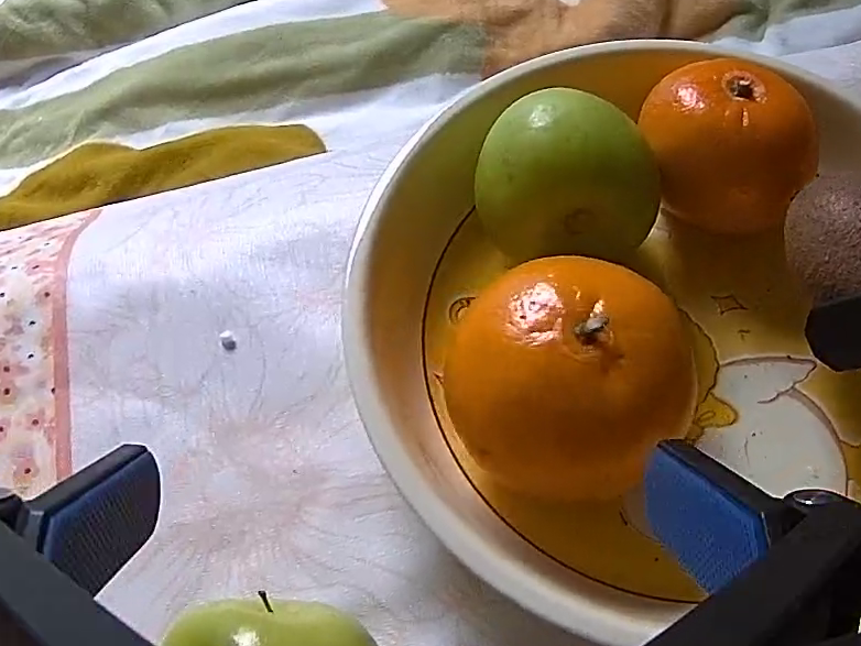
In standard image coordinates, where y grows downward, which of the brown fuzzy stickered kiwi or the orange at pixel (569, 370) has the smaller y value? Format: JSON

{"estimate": "the brown fuzzy stickered kiwi"}

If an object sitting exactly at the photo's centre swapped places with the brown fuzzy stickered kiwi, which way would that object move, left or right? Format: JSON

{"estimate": "right"}

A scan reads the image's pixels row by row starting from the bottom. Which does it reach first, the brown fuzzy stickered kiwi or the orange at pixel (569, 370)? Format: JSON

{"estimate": "the orange"}

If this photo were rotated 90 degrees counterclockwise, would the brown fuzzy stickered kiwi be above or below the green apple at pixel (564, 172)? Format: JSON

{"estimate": "above"}

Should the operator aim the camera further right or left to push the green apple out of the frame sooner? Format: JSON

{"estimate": "left"}

